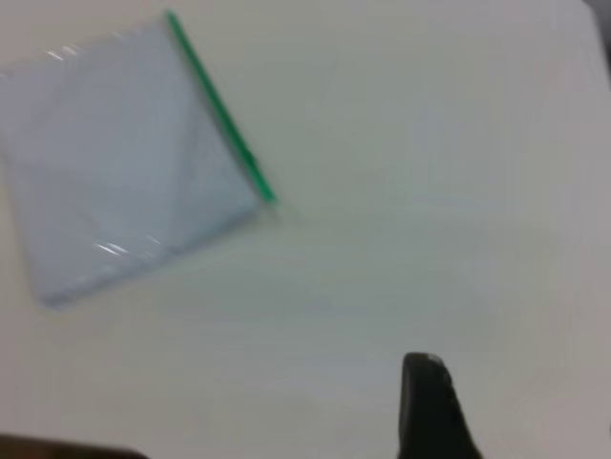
**Question:** how far the point at <471, 115> from the bag at <124, 154>
Not visible? Then just say N/A.
**Answer:** 35.7 cm

**Question:** Locate the can and estimate the distance from the camera (cm). Not visible? Then just say N/A.
**Answer:** N/A

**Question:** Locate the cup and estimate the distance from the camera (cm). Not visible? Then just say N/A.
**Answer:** N/A

